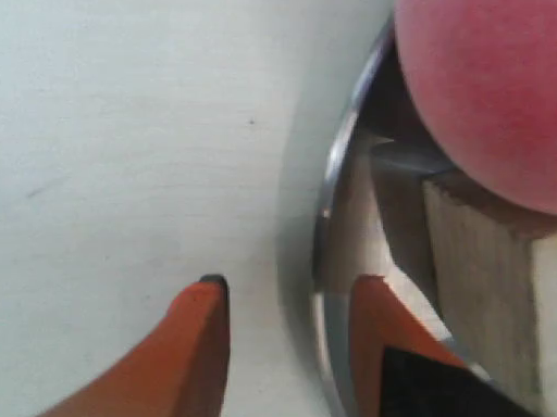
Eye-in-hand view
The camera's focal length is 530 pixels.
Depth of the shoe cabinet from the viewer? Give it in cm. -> not visible
If I'm looking through this camera, how far away is the pink ball? Give it in cm. -> approx. 8.4 cm
